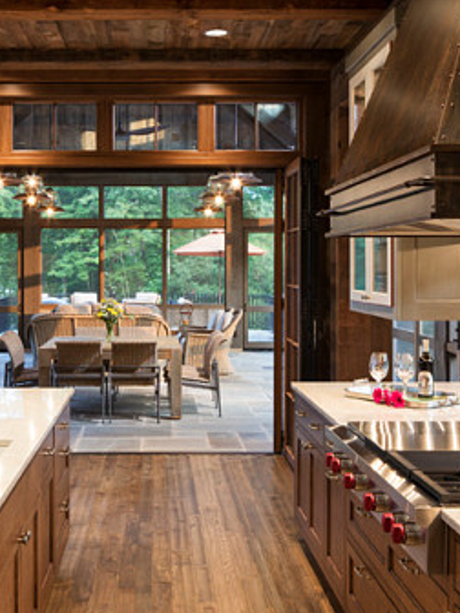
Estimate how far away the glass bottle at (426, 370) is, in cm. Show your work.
Edge pixels: (424, 337), (425, 396)
Actual size ≈ 25.2 cm
Size in pixels = √((425 - 424)² + (396 - 337)²) = 59 px
Focal length ≈ 930 px
Depth = focal length · actual size / size in pixels = 930 · 25.2 / 59 = 397.2 cm
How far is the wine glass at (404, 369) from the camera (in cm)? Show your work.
Edge pixels: (404, 352), (404, 392)
Actual size ≈ 17.8 cm
Size in pixels = 392 - 352 = 40 px
Depth = focal length · actual size / size in pixels = 930 · 17.8 / 40 = 413.9 cm
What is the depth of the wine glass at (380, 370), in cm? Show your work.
Edge pixels: (380, 351), (380, 385)
Actual size ≈ 15.7 cm
Size in pixels = 385 - 351 = 34 px
Depth = focal length · actual size / size in pixels = 930 · 15.7 / 34 = 429.4 cm
